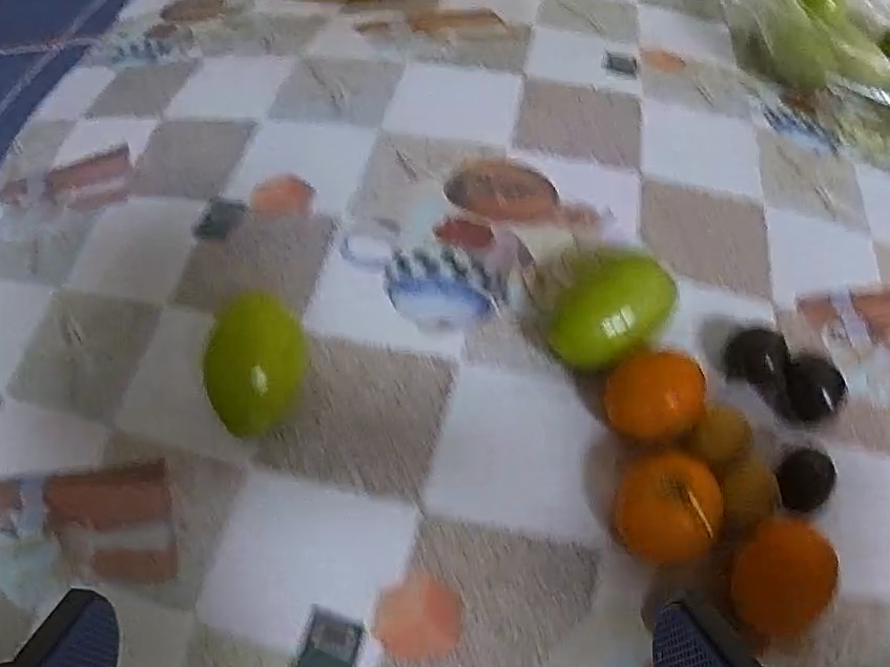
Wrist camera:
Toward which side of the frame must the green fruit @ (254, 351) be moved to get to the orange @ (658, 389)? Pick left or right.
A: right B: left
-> A
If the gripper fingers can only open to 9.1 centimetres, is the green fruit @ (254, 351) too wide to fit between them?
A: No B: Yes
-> A
